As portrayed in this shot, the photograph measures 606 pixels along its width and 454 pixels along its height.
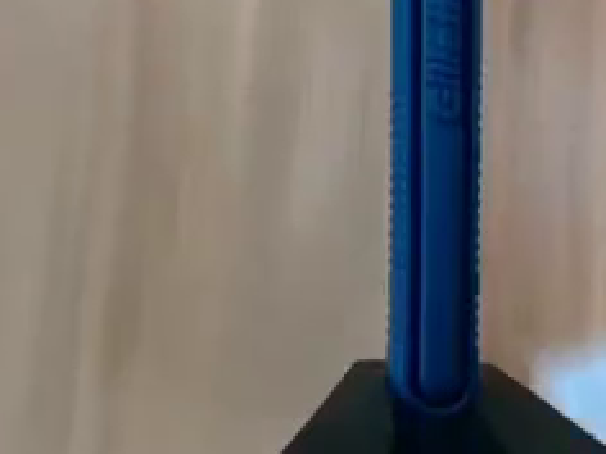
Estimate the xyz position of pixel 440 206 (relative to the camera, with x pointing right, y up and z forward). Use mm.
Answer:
(15, 2, 93)

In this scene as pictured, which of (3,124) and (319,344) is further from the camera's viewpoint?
(3,124)

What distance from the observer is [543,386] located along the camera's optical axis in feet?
0.552

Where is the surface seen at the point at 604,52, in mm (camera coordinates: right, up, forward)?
(68, 39, 185)

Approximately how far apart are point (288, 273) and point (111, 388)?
0.156ft

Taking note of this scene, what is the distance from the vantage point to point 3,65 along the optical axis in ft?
0.701

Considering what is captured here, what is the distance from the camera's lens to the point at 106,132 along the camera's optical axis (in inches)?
8.01

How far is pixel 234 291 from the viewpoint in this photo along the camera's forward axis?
0.616ft

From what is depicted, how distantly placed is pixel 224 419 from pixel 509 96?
9.6cm

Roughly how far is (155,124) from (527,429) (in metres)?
0.140

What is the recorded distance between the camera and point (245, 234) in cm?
19.0

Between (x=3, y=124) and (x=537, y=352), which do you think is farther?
(x=3, y=124)

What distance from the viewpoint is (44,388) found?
0.190 meters

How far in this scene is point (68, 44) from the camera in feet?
0.694

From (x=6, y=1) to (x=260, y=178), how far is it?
84 millimetres

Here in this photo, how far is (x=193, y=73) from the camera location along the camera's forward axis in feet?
0.666

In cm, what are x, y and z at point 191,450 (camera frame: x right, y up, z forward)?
(-2.4, -4.9, 18.1)

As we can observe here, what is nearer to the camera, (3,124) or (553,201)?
(553,201)

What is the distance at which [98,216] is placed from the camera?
0.198 meters

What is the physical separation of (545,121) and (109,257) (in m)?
0.104

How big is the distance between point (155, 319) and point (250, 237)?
2.8 centimetres
